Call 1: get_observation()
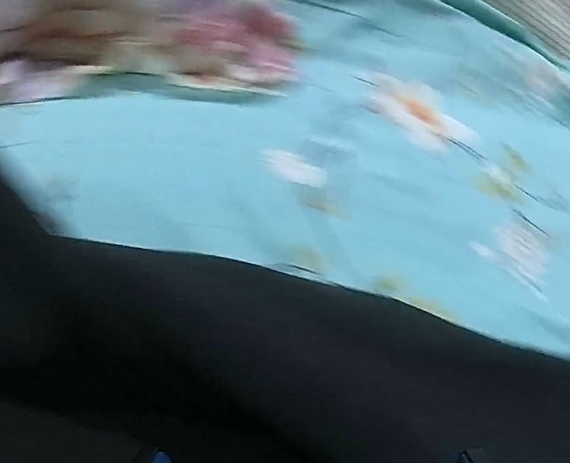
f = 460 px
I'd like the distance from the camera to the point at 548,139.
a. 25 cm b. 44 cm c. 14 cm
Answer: b.
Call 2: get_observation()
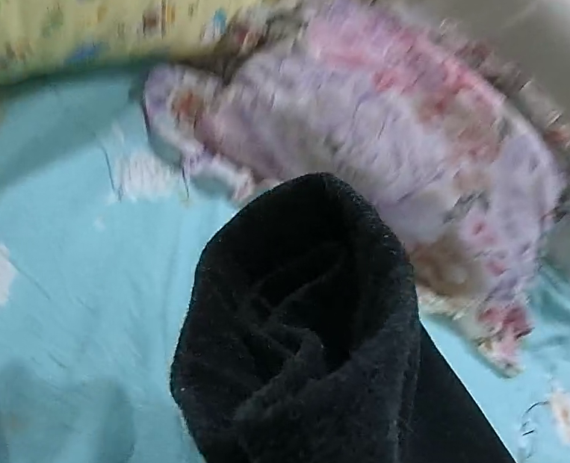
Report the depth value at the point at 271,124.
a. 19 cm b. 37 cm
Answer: b.
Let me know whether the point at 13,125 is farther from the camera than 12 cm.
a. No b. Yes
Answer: b.
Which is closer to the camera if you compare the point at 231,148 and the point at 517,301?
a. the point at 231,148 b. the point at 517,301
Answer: a.
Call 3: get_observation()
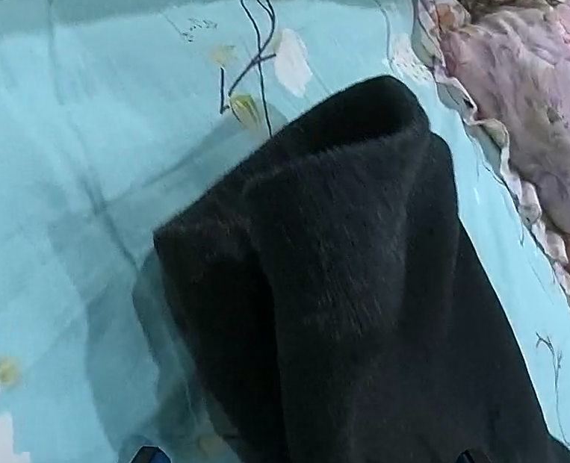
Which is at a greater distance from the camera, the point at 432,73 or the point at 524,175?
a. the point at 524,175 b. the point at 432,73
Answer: a.
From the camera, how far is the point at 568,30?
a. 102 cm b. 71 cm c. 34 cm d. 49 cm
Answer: c.
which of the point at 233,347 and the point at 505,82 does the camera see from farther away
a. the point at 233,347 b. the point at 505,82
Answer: b.
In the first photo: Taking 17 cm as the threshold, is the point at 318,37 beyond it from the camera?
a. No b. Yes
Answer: b.
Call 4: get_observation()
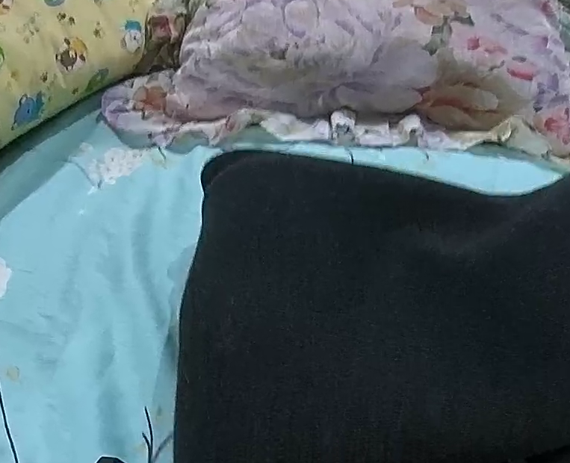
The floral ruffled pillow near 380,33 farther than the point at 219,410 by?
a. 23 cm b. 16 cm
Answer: a.
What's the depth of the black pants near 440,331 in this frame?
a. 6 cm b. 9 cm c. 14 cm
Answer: c.
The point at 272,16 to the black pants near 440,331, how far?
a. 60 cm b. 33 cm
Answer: b.
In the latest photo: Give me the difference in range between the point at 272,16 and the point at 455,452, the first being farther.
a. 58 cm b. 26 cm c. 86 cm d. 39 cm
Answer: b.
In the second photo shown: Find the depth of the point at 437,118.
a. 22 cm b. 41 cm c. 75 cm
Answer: b.
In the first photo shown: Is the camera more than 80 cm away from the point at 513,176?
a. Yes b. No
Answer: b.
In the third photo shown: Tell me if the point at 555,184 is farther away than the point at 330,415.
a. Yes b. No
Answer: a.
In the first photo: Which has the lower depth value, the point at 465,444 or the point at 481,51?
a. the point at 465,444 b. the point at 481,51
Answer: a.
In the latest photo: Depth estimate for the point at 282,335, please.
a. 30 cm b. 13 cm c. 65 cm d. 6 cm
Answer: b.
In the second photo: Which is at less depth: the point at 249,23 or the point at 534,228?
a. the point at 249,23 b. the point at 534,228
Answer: a.
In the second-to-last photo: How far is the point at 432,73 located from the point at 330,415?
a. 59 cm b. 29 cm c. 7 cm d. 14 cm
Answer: b.
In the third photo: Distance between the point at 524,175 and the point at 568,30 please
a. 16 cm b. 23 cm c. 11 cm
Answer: a.
